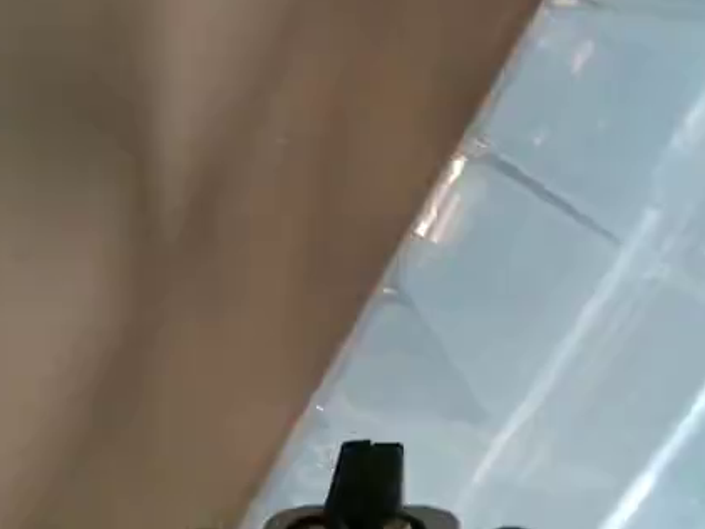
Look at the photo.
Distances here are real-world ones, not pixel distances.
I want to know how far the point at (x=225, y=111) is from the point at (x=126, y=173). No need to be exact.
3 centimeters
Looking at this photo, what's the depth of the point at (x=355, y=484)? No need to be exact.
13 centimeters
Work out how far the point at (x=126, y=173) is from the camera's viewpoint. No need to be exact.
18 centimeters
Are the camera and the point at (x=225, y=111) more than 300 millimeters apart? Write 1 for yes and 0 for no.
0
